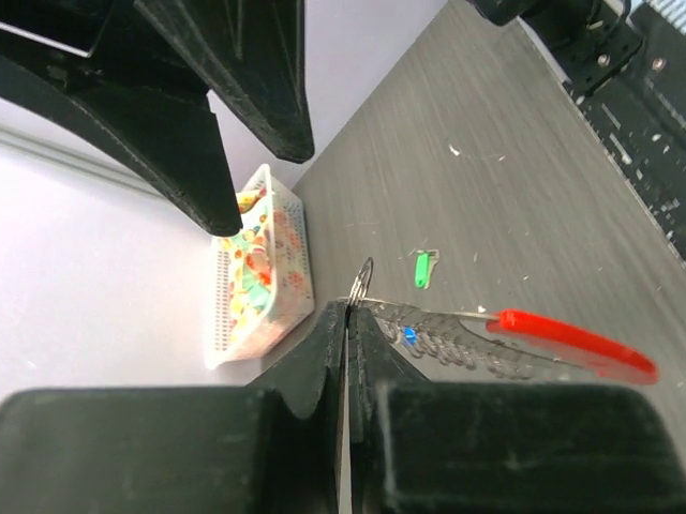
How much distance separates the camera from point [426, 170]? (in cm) ~66.5 centimetres.
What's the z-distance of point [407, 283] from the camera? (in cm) ~62.6 centimetres.
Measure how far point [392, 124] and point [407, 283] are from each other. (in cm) ~29.5 centimetres.
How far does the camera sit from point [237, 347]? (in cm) ~80.8 centimetres.
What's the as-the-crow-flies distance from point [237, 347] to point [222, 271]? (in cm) ~24.3 centimetres.
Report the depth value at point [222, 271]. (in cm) ~100.2 centimetres.
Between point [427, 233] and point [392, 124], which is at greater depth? Point [392, 124].
